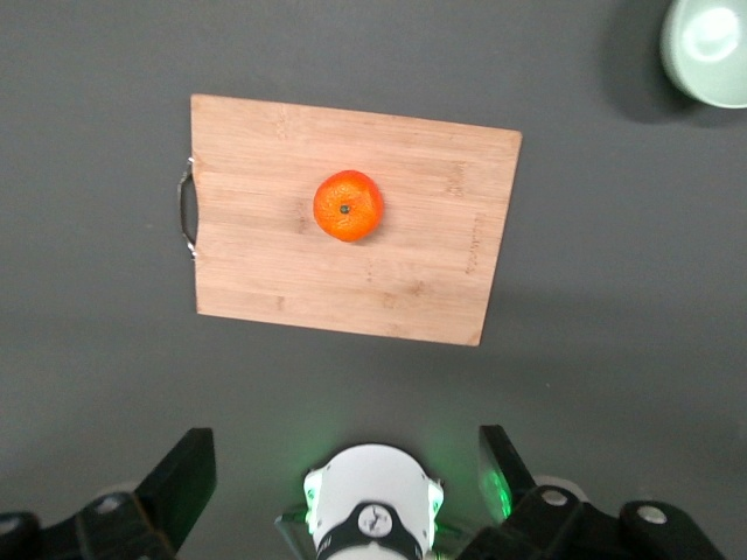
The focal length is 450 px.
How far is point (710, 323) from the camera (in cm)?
51.9
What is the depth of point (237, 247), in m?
0.493
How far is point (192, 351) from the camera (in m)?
0.550
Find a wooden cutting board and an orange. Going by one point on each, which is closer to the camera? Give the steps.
Wooden cutting board: pixel (413, 280), depth: about 49.8 cm
Orange: pixel (348, 203), depth: about 42.0 cm
Compare the depths: 42.0 < 49.8
Closer to the camera: orange
